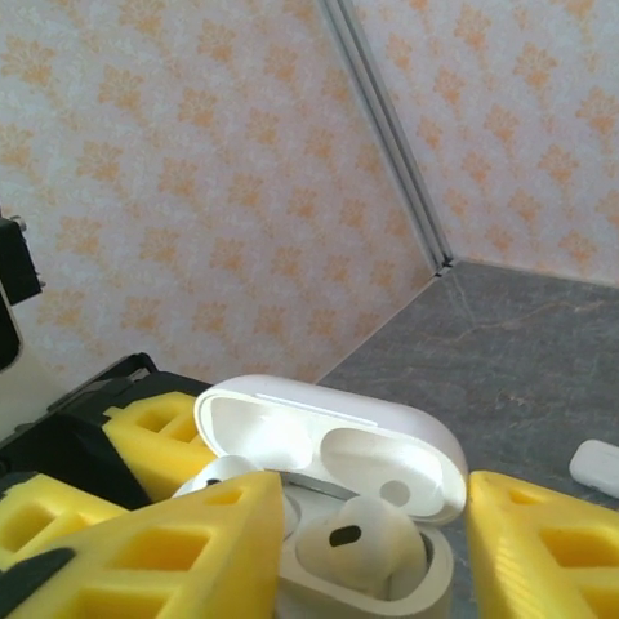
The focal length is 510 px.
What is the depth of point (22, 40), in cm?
55.4
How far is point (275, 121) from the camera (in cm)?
73.7
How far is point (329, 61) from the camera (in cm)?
76.7
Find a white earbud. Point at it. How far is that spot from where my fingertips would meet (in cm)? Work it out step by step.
Where the fingertips would meet: pixel (374, 494), depth ≈ 9.3 cm
White earbud: pixel (365, 548), depth ≈ 8.4 cm
Ahead = object depth − fingertip depth = 8.4 − 9.3 = -0.9 cm
Right of the fingertips ≈ -0.2 cm
Down from the fingertips ≈ 0.5 cm
Total distance = √(ahead² + right² + down²) = √((-0.9)² + (-0.2)² + 0.5²) = 1.0 cm
